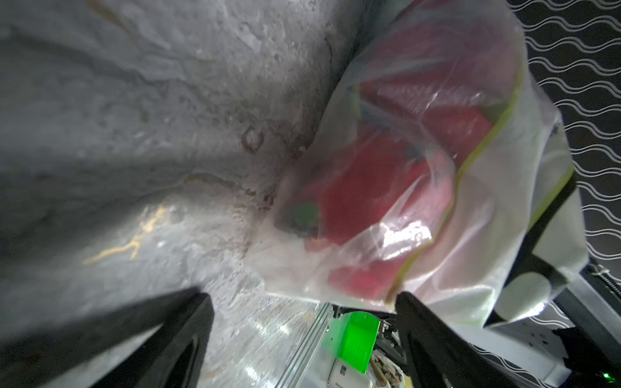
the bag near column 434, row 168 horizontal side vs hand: Right
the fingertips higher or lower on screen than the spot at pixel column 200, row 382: Higher
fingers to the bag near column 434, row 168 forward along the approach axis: 23 mm
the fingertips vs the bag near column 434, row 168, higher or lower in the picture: Lower
